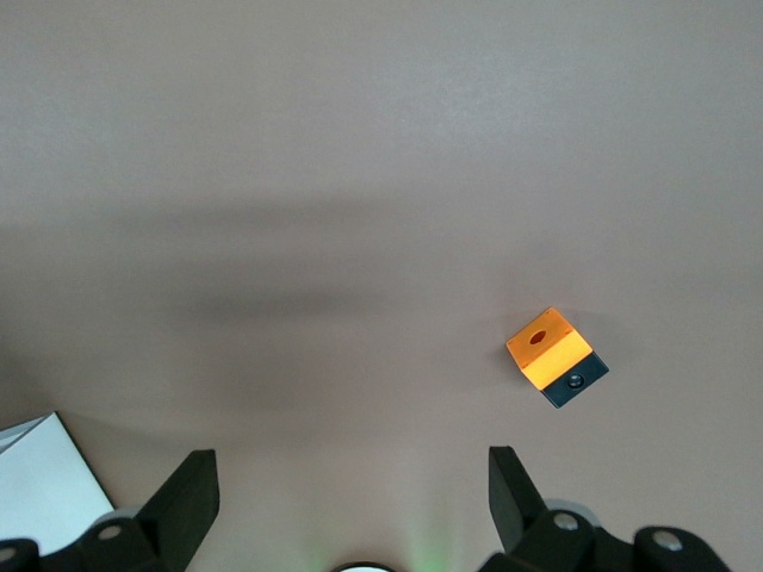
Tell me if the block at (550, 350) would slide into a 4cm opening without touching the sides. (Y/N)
N
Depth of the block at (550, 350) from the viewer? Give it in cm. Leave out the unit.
48.7
